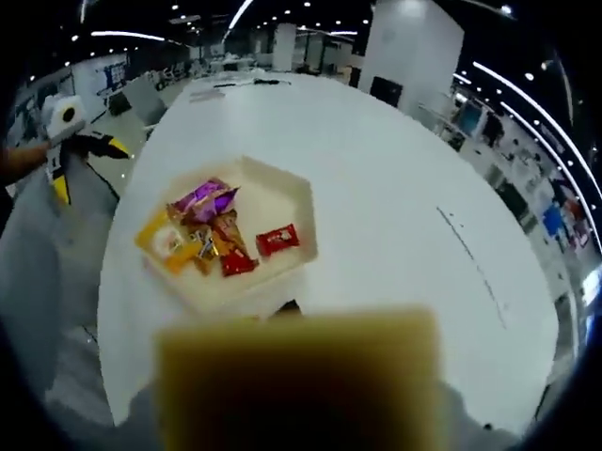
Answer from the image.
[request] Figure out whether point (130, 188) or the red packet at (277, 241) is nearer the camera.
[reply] red packet at (277, 241)
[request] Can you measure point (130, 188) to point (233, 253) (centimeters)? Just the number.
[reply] 26.5
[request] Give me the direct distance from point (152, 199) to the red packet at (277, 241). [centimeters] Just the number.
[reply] 21.6
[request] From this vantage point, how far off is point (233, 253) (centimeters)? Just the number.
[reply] 19.0
